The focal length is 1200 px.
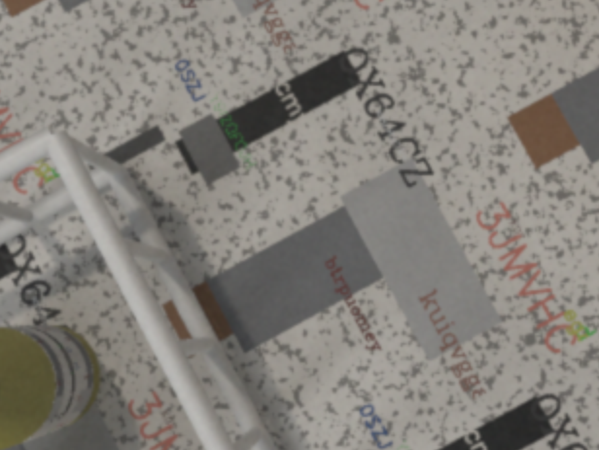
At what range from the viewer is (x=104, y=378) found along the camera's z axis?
1.999 ft

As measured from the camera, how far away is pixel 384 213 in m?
0.606

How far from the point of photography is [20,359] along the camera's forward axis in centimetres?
50.4

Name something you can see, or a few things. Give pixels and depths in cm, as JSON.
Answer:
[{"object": "bottle", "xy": [6, 386], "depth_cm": 49.1}]

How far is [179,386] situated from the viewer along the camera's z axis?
481 millimetres

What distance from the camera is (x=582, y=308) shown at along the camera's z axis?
596 millimetres

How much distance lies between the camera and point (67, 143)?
1.615ft
